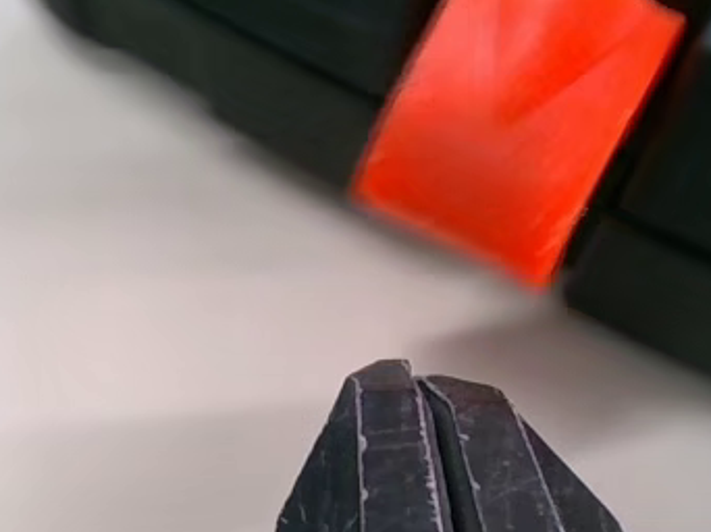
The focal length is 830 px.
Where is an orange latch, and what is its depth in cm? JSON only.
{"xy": [522, 102], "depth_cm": 9.5}
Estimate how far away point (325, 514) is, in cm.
7.0
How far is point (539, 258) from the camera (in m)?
0.10
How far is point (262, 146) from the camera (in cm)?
15.8
